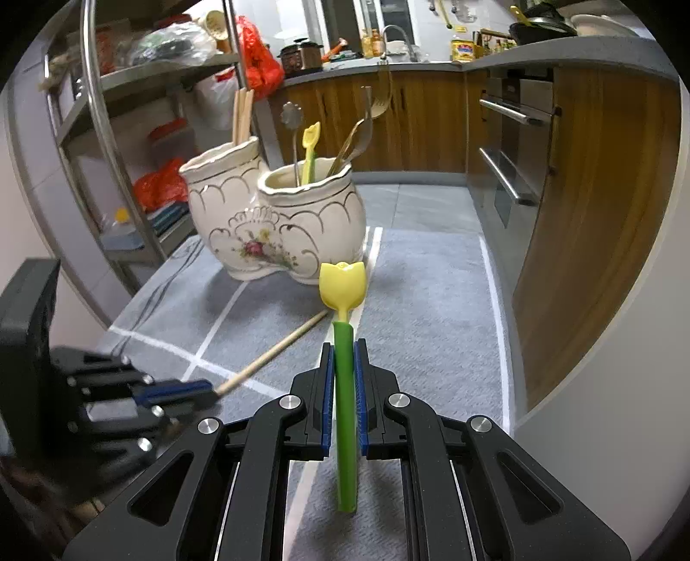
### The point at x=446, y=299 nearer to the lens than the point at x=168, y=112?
Yes.

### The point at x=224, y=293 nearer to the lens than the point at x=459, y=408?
No.

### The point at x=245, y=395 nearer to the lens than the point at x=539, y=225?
Yes.

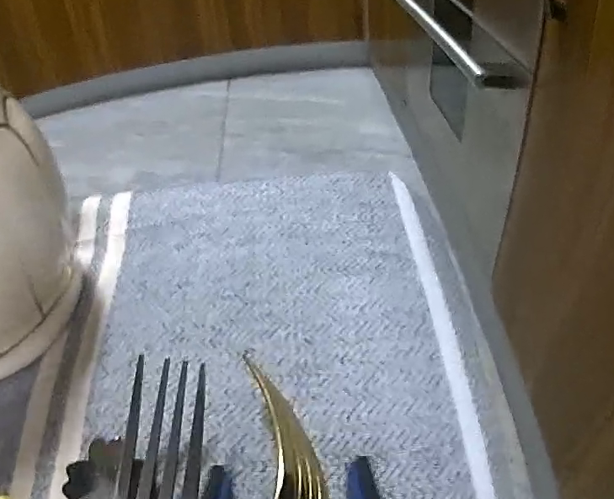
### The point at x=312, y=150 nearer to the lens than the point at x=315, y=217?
No.

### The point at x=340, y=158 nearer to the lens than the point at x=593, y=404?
No.

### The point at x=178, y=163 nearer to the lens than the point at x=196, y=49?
Yes.

